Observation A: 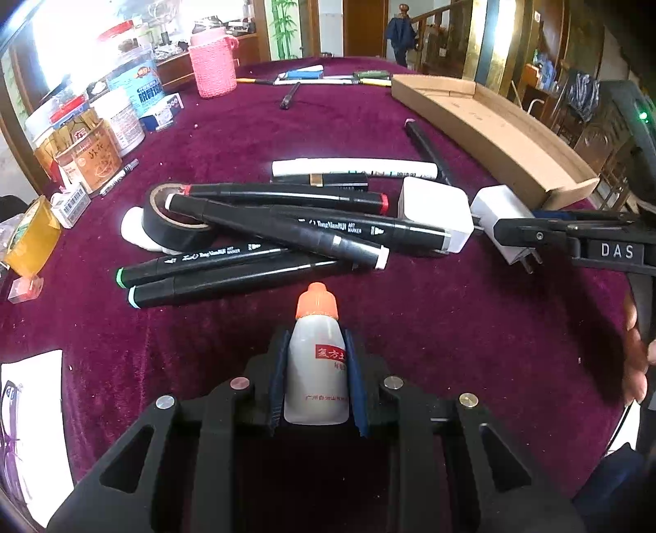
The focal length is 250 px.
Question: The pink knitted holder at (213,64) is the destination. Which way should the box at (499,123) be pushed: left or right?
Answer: left

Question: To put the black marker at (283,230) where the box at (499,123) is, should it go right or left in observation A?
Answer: right

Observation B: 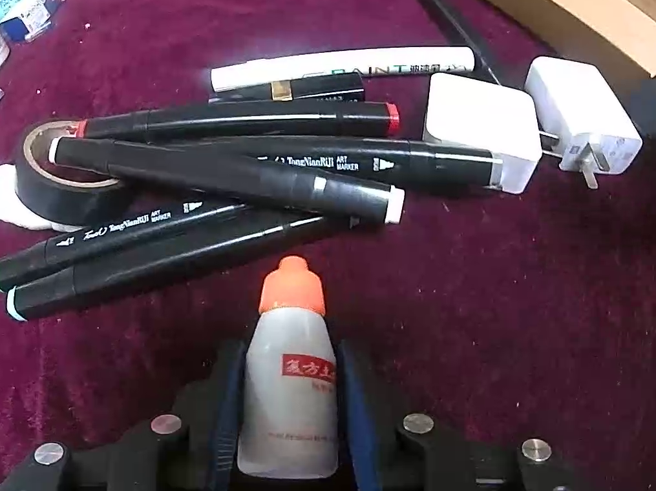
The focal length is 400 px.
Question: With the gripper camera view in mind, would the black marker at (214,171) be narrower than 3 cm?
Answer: yep

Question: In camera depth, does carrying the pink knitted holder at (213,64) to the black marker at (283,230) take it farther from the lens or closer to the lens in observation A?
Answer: closer

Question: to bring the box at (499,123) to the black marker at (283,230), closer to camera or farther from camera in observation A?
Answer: closer

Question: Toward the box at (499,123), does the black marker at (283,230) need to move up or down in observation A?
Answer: up

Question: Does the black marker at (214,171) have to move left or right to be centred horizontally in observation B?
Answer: right

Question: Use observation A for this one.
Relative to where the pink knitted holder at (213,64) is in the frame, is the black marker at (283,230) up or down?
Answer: down

